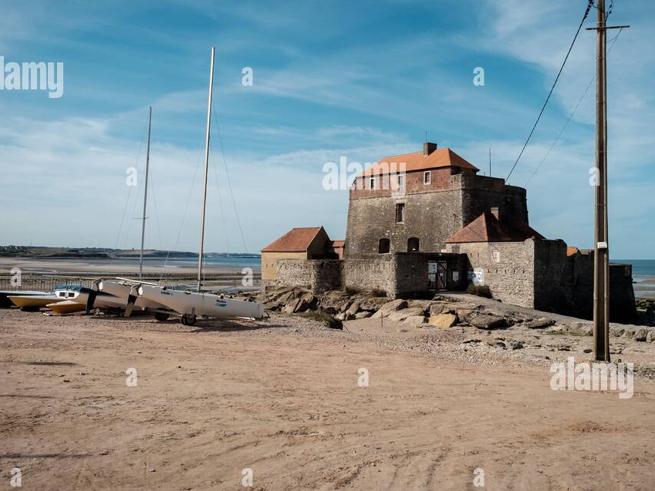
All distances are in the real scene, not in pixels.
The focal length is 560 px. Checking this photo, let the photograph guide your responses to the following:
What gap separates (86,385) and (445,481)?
683 cm

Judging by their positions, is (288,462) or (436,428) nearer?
(288,462)

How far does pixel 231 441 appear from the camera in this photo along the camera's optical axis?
733cm

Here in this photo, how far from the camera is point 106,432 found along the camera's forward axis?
7574 mm

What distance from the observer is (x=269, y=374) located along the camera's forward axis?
1215 cm

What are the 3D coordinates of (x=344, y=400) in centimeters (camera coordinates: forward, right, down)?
(988, 31, 266)

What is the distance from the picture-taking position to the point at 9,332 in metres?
16.5

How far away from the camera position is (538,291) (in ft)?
96.8

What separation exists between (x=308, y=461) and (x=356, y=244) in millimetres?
36581

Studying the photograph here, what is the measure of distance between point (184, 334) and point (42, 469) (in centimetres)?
1245

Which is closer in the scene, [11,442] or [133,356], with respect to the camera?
[11,442]

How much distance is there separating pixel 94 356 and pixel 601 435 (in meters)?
10.6

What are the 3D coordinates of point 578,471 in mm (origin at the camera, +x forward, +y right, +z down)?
(6391, 2857, 2565)

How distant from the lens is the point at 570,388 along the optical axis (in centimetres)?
1162

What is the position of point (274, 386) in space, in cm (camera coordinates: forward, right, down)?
(1083, -97, 263)

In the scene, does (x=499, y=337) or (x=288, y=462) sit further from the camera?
(x=499, y=337)

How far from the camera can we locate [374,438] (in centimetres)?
755

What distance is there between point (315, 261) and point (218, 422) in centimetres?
2734

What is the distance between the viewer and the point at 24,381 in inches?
405

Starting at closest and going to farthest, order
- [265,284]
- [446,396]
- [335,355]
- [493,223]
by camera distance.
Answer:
[446,396] → [335,355] → [493,223] → [265,284]

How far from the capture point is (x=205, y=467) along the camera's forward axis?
6.40 meters

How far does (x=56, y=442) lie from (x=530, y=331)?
68.0 feet

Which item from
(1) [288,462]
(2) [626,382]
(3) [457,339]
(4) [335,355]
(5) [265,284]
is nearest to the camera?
(1) [288,462]
